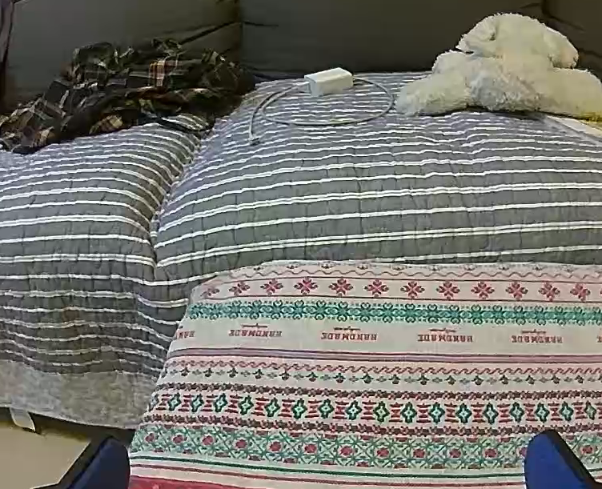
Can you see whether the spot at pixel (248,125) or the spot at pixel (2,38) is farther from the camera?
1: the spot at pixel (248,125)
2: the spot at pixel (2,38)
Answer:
2
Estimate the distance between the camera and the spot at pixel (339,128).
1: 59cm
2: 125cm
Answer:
1
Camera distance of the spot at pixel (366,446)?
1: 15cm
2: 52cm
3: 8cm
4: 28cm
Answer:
4
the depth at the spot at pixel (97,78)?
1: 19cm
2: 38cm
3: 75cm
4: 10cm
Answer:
3
